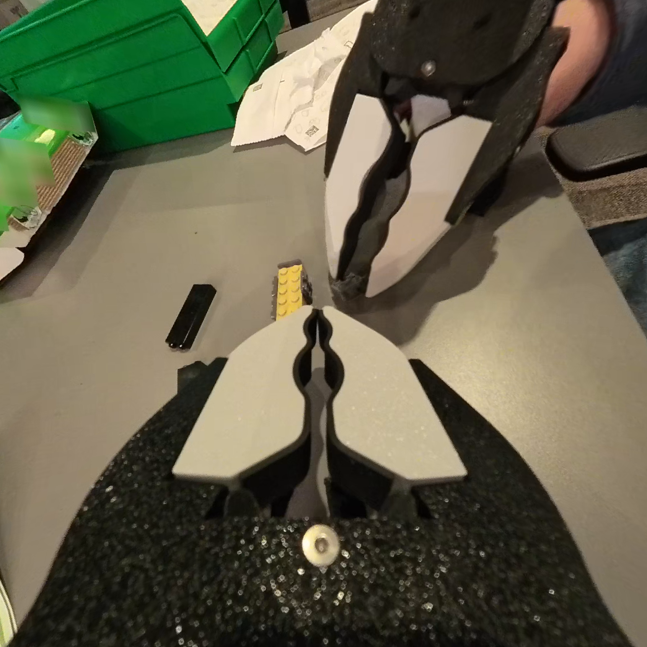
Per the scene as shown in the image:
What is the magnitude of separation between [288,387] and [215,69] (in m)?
0.359

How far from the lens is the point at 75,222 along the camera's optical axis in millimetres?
347

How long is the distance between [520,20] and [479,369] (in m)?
0.138

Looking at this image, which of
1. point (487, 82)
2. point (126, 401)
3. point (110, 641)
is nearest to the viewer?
point (110, 641)

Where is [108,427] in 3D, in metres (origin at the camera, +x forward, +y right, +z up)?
(0.188, -0.135, -0.066)

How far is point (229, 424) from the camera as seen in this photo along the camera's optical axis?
0.073 meters

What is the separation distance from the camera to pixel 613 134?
277 millimetres

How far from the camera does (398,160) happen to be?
0.177 m

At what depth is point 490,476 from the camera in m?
0.064

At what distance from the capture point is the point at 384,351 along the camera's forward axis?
0.100 metres

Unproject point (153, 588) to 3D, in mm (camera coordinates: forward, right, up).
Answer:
(43, -25, -39)

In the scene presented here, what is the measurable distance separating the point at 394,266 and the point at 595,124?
0.286 m

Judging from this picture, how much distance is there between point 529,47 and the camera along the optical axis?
11.8 cm

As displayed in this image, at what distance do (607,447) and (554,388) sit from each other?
0.089 feet

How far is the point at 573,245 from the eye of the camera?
0.173m

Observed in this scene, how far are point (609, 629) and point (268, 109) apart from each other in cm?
39.5

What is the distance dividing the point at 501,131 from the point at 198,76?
32.1 cm

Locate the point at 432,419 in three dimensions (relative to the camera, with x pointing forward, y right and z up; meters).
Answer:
(0.076, 0.027, -0.024)

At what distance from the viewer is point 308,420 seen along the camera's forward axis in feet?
0.246

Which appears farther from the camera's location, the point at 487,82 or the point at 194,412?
the point at 487,82

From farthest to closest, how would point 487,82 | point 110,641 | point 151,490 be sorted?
1. point 487,82
2. point 151,490
3. point 110,641

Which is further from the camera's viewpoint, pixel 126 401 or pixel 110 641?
pixel 126 401

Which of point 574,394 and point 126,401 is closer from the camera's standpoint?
point 574,394
